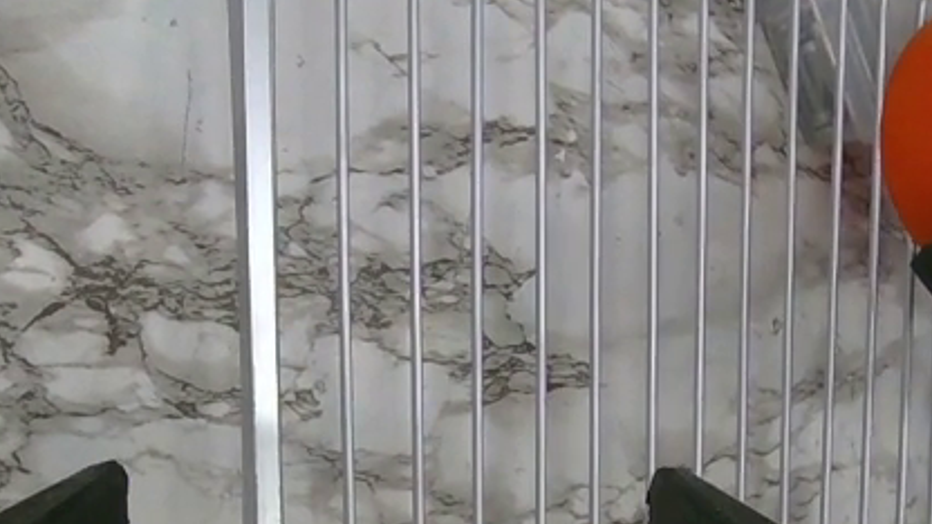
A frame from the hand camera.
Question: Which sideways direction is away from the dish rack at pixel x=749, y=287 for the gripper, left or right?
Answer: left

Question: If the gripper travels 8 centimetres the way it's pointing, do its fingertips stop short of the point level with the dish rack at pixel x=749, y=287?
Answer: yes

